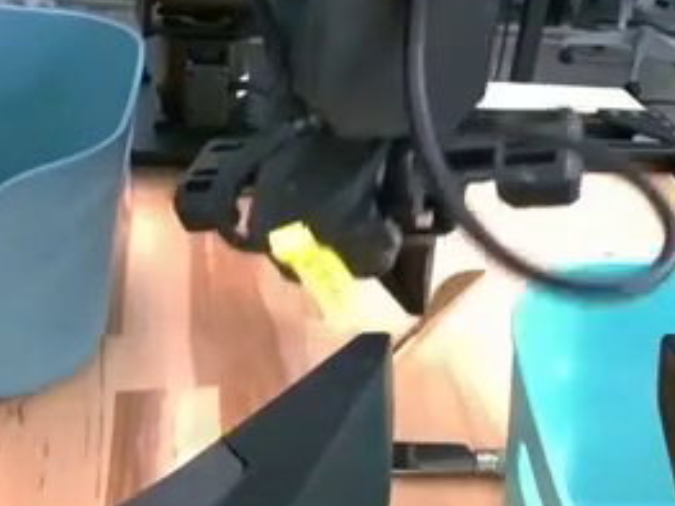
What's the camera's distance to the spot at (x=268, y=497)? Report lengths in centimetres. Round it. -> 7cm.
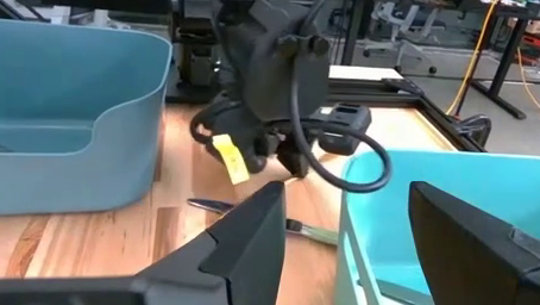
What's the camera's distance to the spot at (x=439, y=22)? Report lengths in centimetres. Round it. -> 322cm.
